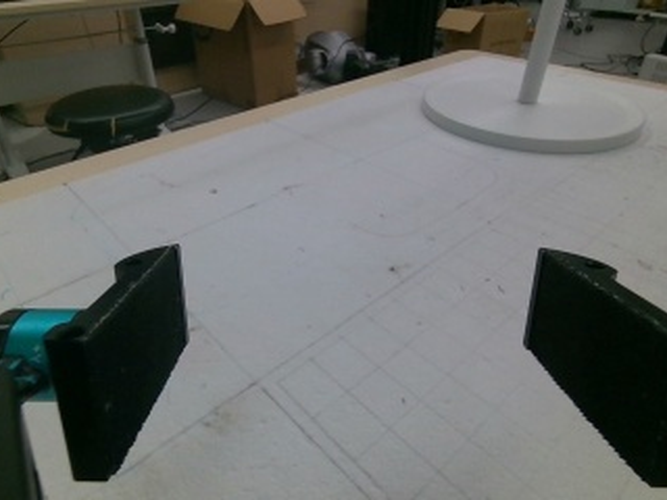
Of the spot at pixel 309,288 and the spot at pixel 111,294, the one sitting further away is the spot at pixel 309,288.
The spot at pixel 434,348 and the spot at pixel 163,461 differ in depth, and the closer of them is the spot at pixel 163,461.
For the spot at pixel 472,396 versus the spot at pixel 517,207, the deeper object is the spot at pixel 517,207.
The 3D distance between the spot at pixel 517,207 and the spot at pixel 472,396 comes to 0.174 m.
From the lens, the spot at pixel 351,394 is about 0.195 m away.
